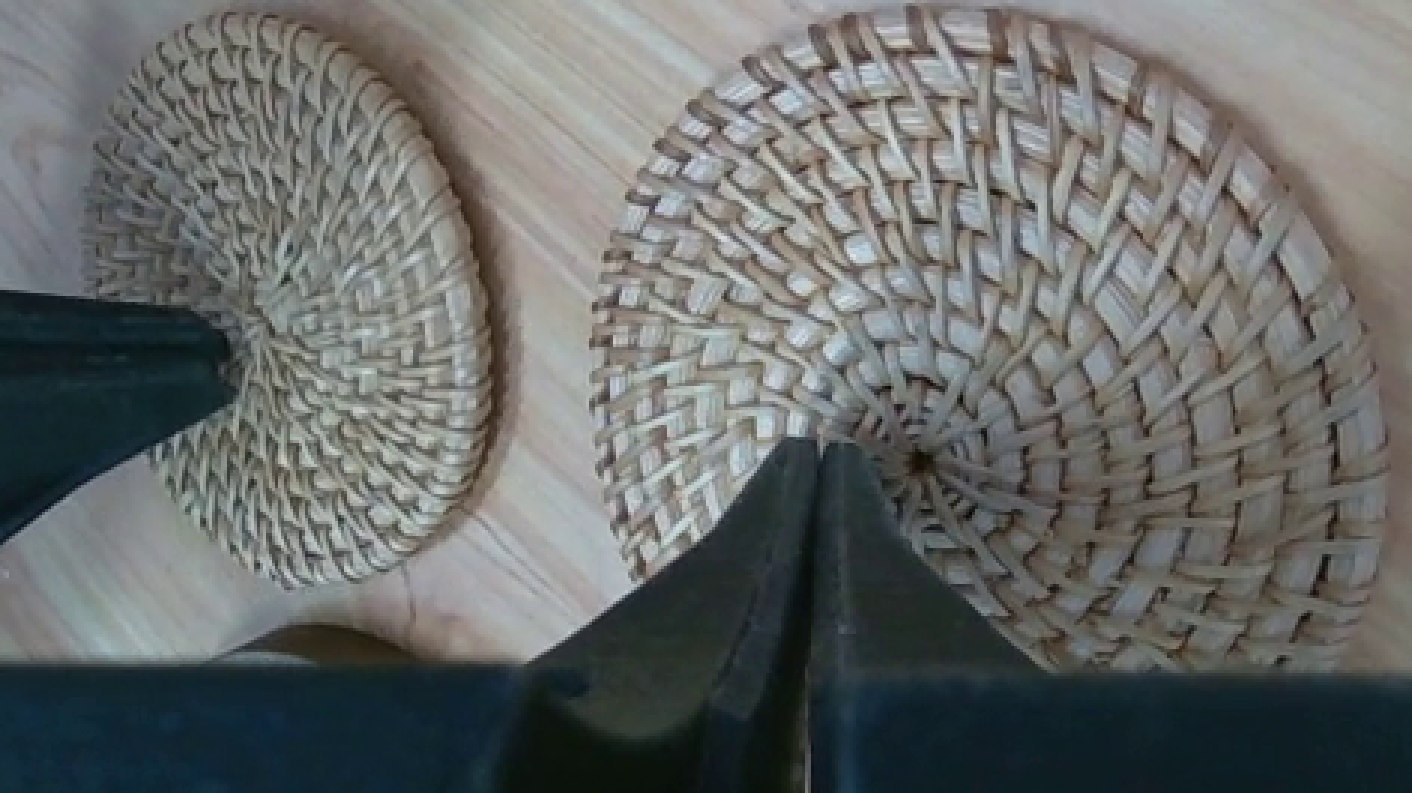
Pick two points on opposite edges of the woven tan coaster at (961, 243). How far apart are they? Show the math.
Real size ≈ 10.3 cm
Edge pixels: (612, 245), (1380, 415)
Apparent size = sqrt((1380 - 612)^2 + (415 - 245)^2) = 787 px
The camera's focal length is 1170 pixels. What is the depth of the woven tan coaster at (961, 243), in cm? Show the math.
Depth = focal length * real size / apparent size = 1170 * 10.3 / 787 = 15.3 cm
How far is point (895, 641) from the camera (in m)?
0.084
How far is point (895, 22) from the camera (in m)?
0.142
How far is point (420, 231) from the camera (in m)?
0.183
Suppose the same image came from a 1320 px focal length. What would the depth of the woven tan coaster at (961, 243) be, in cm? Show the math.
Depth = focal length * real size / apparent size = 1320 * 10.3 / 787 = 17.3 cm
